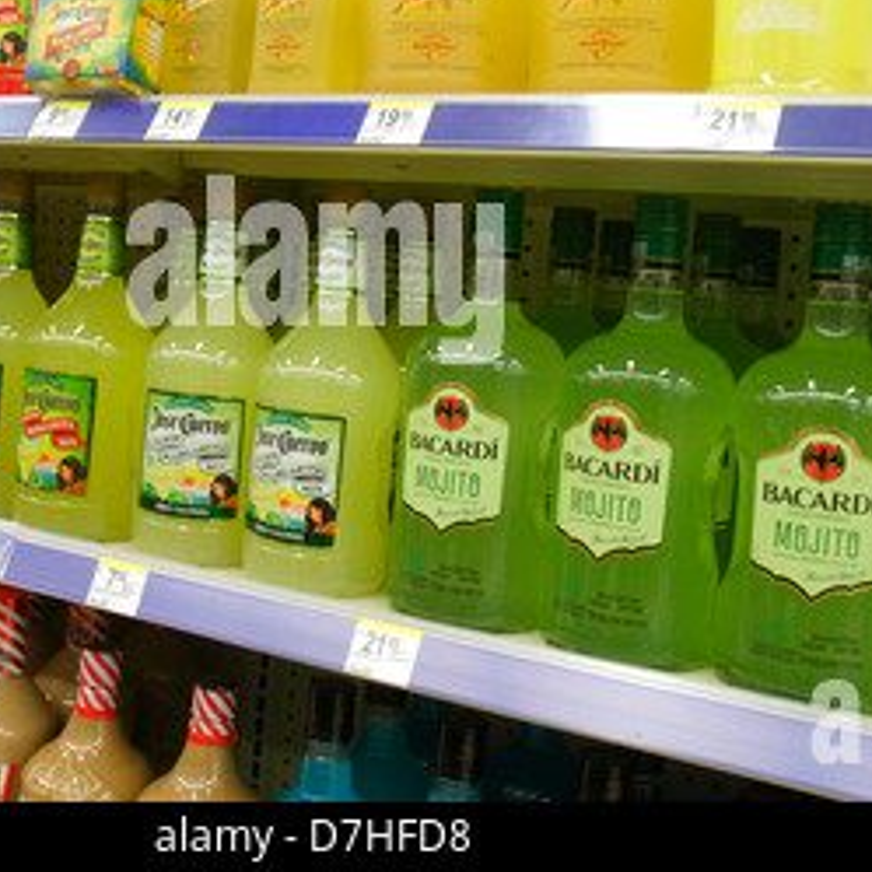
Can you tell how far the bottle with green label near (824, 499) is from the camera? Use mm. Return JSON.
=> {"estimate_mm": 1057}
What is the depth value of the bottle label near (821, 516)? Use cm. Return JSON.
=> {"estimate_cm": 105.9}
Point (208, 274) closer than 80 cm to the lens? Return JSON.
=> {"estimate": false}
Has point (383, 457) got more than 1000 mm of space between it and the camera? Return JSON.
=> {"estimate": true}
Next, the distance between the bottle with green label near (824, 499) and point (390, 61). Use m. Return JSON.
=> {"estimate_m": 0.449}
